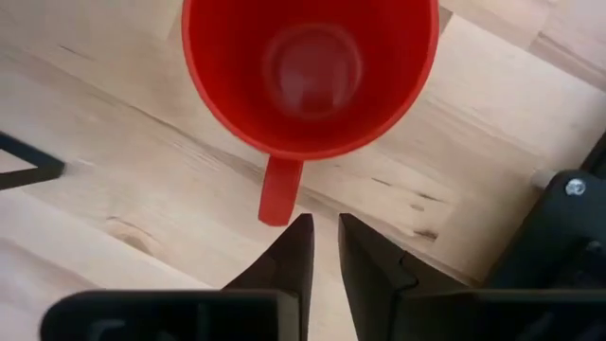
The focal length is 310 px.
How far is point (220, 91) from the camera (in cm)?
12.3
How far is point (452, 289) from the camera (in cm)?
5.9
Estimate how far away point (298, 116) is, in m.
0.189
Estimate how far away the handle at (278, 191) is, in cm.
12.8
